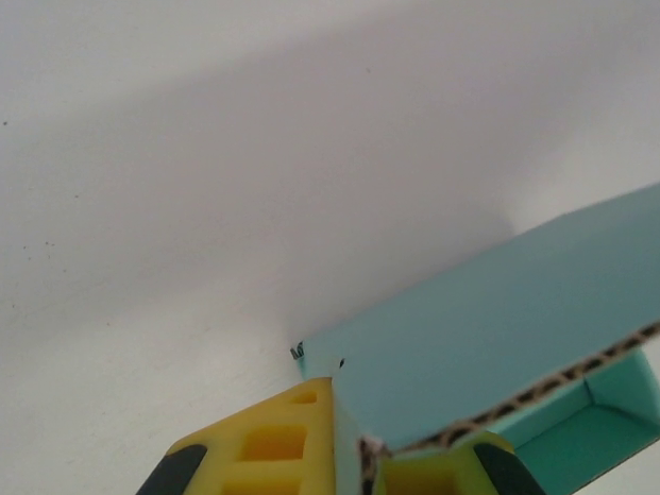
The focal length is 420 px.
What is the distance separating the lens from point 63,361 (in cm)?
19.5

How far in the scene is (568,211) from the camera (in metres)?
0.26

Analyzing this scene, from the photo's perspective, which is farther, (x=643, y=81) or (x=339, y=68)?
(x=643, y=81)

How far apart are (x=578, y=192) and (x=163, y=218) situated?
253mm

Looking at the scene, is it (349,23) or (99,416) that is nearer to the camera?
(99,416)

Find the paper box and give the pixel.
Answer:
(497, 341)

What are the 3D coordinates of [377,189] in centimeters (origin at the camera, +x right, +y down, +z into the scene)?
(2.8, -3.4, 24.2)

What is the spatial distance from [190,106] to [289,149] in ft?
0.20

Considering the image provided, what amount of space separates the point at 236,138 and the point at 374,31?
11.6 centimetres

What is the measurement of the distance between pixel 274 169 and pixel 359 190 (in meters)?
0.05

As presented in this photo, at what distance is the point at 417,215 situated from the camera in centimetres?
24.4

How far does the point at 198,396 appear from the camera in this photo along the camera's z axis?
203 millimetres

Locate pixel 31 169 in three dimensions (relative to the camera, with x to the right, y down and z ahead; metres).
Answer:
(-0.154, -0.040, 0.210)

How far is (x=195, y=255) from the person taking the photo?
0.709 feet

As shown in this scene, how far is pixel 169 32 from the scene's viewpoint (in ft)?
0.79

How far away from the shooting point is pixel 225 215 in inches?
8.80

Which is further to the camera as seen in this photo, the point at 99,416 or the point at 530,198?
the point at 530,198

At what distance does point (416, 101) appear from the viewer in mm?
260
